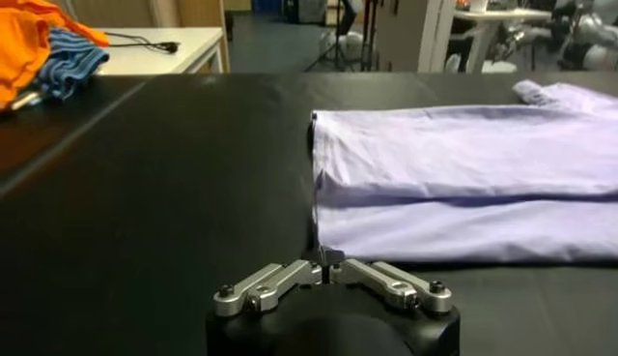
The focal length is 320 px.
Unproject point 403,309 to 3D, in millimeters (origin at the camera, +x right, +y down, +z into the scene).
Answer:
(46, 63, 154)

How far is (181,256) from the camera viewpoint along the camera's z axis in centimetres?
24.5

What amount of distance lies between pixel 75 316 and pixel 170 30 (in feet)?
3.583

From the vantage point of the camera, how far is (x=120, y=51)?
2.640 ft

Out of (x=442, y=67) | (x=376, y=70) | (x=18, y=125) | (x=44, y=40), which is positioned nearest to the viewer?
(x=18, y=125)

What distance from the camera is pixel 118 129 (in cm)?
43.0

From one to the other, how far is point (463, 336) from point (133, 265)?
0.762ft

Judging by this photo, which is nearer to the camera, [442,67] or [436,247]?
[436,247]

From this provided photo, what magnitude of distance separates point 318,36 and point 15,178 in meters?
5.038

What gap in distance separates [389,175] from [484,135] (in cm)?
16.7

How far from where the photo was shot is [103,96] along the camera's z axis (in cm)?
53.4

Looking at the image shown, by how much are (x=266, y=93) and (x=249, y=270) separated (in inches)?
14.75

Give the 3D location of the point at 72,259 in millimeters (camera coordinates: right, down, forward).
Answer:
(-182, 62, 241)

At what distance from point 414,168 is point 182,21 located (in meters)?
2.231

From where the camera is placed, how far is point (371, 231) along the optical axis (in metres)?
0.261

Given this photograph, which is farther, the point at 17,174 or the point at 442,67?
the point at 442,67

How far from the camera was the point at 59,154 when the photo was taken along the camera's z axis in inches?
14.77

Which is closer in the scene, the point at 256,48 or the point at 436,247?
the point at 436,247

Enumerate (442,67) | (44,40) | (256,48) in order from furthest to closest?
(256,48) → (442,67) → (44,40)

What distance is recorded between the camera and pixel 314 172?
334 millimetres

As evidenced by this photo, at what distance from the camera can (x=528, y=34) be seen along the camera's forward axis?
1.973 metres

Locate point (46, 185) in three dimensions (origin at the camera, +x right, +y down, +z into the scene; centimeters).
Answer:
(-27.0, 0.6, 32.2)

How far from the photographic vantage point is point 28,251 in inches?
9.80
